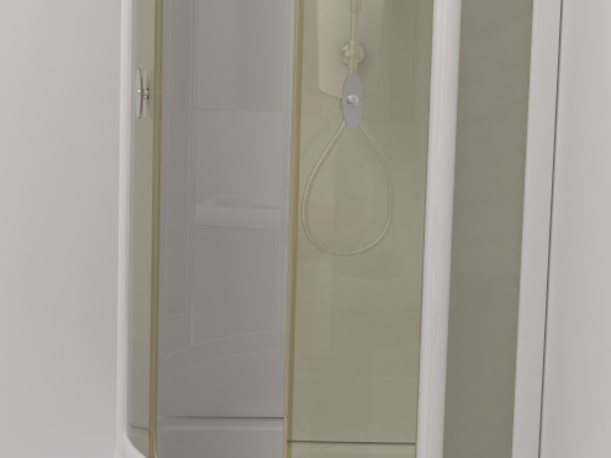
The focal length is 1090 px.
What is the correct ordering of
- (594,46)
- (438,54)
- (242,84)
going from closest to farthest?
(594,46) → (438,54) → (242,84)

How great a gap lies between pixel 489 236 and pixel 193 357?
3.82ft

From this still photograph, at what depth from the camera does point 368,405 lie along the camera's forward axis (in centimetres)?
215

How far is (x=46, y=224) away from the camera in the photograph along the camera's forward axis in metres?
2.98

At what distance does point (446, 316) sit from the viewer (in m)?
2.11

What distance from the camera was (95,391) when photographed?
304 centimetres

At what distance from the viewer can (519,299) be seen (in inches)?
84.5

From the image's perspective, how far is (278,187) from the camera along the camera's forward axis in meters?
2.97

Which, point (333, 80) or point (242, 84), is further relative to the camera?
point (242, 84)

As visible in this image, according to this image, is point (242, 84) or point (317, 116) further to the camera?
point (242, 84)

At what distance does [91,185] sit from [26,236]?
0.73ft

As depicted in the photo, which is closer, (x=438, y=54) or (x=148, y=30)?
(x=438, y=54)

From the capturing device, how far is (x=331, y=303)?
213cm

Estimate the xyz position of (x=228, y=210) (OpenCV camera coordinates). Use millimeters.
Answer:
(-206, -50, 2969)

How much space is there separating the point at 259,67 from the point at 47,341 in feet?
3.09

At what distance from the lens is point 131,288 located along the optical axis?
257cm

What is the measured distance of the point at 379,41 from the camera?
6.77 ft

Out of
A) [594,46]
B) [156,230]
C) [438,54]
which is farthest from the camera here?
[156,230]

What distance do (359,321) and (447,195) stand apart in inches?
11.8

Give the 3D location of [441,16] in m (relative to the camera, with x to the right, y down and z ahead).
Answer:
(0.25, -0.40, 2.03)

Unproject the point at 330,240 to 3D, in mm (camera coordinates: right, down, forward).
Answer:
(48, 21, 2116)

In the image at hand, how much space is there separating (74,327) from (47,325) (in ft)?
0.24

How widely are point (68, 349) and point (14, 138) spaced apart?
0.59 metres
